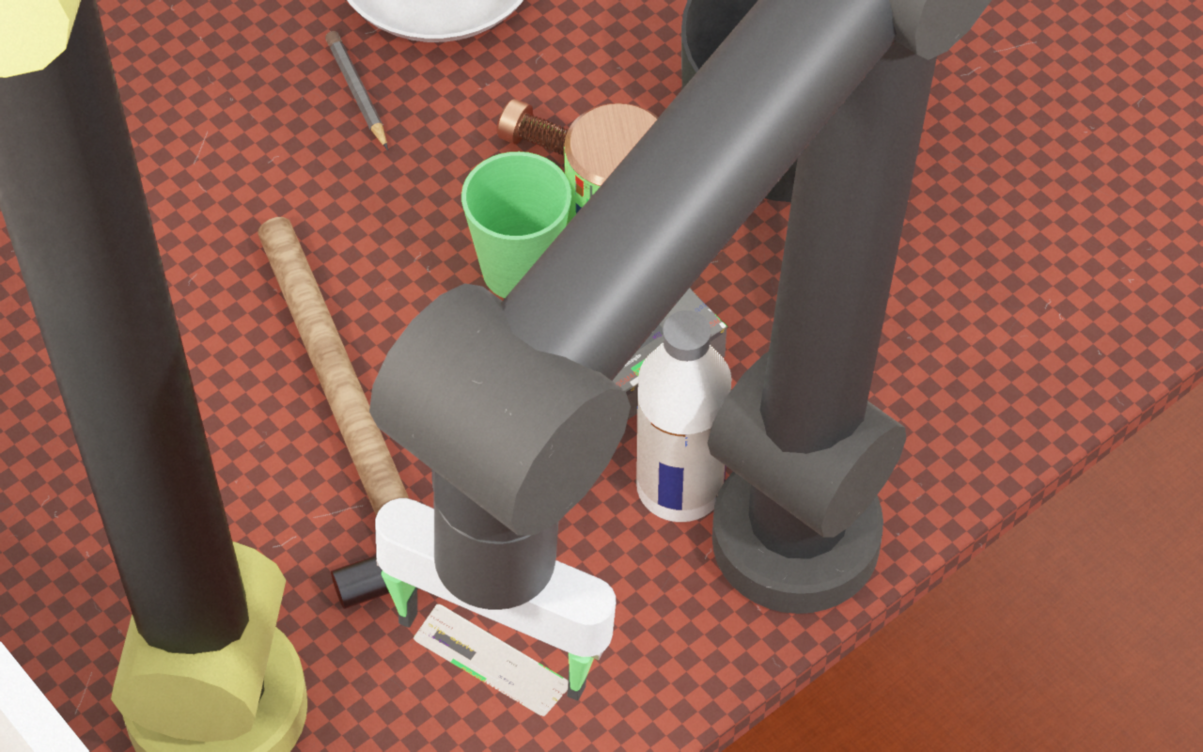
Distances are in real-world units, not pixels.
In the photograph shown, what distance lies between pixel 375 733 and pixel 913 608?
3.505ft

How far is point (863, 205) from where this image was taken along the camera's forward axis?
5.146ft

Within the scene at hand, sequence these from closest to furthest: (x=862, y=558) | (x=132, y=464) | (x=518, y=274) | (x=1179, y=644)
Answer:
(x=132, y=464) → (x=862, y=558) → (x=518, y=274) → (x=1179, y=644)

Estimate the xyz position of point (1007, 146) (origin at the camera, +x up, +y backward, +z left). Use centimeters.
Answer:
(16.9, -209.7, -29.8)

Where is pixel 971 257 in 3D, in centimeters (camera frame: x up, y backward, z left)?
(8.5, -204.2, -26.4)

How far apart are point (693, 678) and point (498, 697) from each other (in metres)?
0.127

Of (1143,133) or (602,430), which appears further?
(1143,133)

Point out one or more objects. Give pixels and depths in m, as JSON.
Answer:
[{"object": "card", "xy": [491, 660], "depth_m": 1.588}, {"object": "hammer", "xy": [338, 395], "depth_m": 1.949}]

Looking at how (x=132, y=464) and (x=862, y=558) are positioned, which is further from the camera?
(x=862, y=558)

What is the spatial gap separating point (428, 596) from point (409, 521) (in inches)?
15.28

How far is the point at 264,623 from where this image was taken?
1.751 metres

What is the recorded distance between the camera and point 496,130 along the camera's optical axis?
2086 mm

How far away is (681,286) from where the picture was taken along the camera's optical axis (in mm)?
1389

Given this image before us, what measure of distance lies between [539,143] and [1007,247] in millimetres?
346

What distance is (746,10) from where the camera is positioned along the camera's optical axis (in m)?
2.128

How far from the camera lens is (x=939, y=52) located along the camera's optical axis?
1455 mm

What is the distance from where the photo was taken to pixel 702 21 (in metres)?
2.094

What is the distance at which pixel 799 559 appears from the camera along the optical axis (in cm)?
186.5
